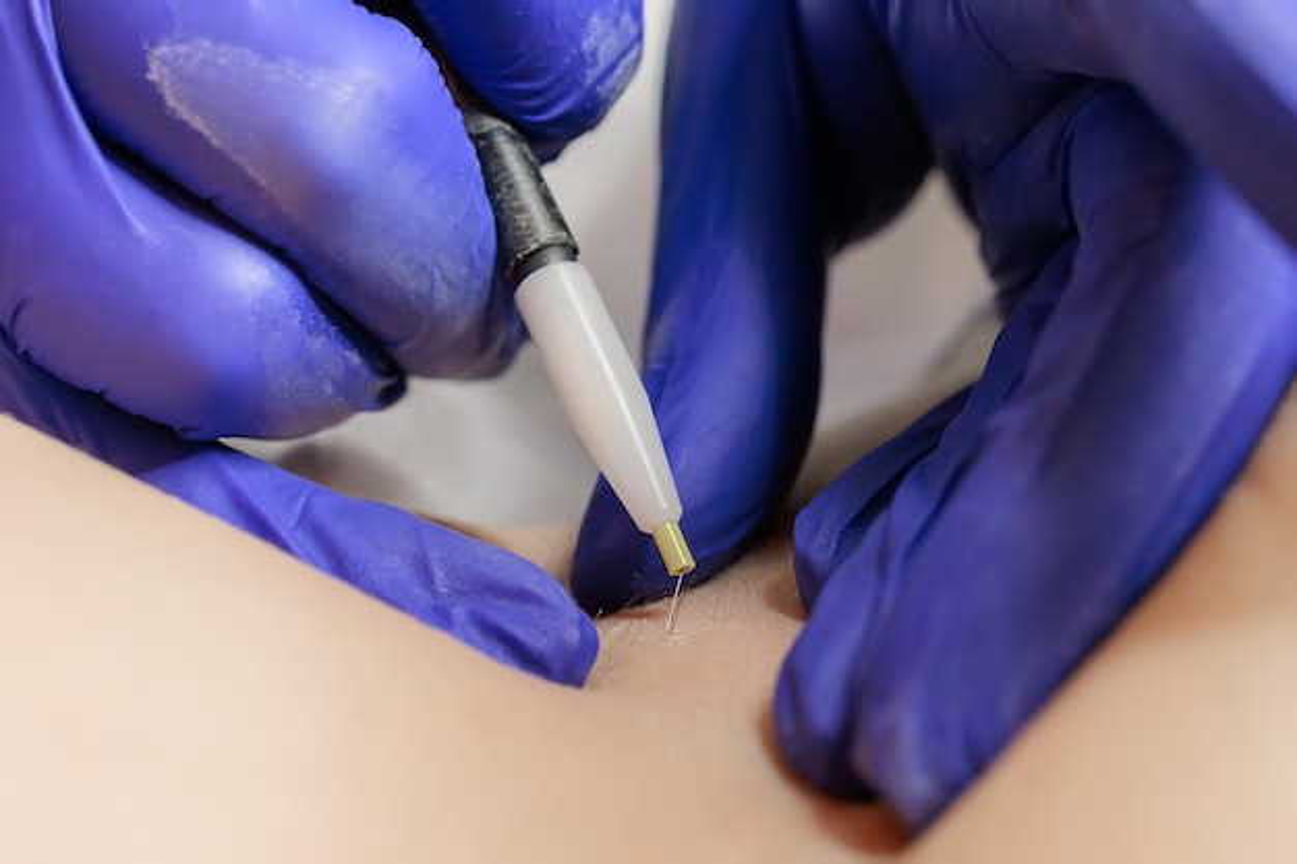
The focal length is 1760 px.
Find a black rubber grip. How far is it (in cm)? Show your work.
Position in the image: (519, 199)
Endpoints: (481, 110), (541, 266)
Apparent size = √((541 - 481)² + (266 - 110)²) = 167 px
True size ≈ 1.7 cm
Distance from the camera = focal length · true size / apparent size = 1760 · 1.7 / 167 = 17.9 cm
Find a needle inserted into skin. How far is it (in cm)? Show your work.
Position in the image: (674, 562)
Endpoints: (672, 523), (674, 628)
Apparent size = √((674 - 672)² + (628 - 523)²) = 105 px
True size ≈ 1.0 cm
Distance from the camera = focal length · true size / apparent size = 1760 · 1.0 / 105 = 16.8 cm
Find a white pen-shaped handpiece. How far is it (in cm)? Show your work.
Position in the image: (577, 338)
Endpoints: (473, 106), (680, 574)
Apparent size = √((680 - 473)² + (574 - 106)²) = 512 px
True size ≈ 5.3 cm
Distance from the camera = focal length · true size / apparent size = 1760 · 5.3 / 512 = 18.2 cm
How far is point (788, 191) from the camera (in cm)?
20.0
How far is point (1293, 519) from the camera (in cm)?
12.7
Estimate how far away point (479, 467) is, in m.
0.232
